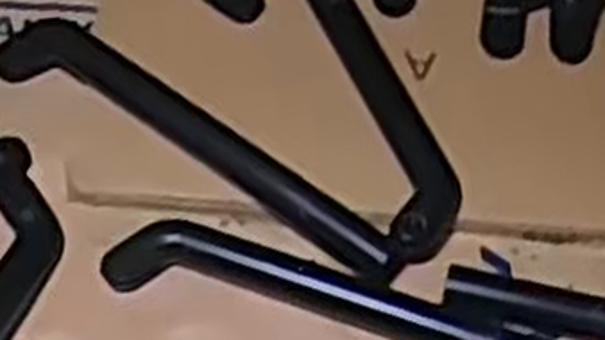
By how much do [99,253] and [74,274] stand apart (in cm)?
1.7

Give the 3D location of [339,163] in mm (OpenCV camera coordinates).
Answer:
(19, -3, 727)

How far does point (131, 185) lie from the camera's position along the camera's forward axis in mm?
731

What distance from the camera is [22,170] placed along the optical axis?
2.396 feet

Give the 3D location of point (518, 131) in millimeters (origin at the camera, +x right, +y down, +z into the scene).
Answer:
(116, -21, 759)

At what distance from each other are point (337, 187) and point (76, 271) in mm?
137

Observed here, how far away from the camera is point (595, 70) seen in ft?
2.549

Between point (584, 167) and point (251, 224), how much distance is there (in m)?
0.180

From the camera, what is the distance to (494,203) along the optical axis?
2.421ft

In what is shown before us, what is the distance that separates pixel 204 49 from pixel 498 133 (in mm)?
163

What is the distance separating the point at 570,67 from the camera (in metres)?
0.776

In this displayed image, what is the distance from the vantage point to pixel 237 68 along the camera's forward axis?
75.6 centimetres

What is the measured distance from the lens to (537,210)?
736 millimetres

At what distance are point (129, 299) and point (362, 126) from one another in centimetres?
15.0

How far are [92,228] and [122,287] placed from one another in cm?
3.7

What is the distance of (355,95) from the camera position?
0.752 metres

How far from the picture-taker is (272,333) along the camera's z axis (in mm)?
697

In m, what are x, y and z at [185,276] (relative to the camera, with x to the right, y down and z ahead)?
(-0.058, 0.053, 0.707)
